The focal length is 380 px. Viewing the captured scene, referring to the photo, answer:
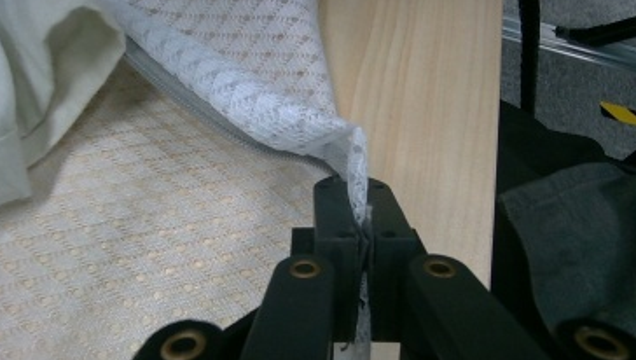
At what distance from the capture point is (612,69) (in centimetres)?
117.1

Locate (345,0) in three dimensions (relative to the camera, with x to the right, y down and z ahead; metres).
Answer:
(0.011, -0.071, 0.149)

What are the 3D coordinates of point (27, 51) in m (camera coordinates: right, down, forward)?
(-0.088, -0.039, 0.114)

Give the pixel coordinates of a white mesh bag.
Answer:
(235, 84)

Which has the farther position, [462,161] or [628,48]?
[628,48]

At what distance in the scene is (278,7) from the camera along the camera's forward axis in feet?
0.44

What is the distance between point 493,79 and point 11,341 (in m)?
0.17

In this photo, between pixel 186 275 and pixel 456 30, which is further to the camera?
pixel 456 30

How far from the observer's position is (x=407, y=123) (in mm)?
133

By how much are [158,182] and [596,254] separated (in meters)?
0.17

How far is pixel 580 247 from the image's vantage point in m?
0.15

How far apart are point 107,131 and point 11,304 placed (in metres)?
0.06

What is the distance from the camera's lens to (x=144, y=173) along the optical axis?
4.65 inches

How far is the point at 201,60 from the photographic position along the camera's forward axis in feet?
0.41

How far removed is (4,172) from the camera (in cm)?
10.6

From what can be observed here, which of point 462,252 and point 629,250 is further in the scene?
point 629,250

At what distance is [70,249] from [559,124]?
1.22 meters

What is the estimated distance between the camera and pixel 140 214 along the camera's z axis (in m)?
0.11
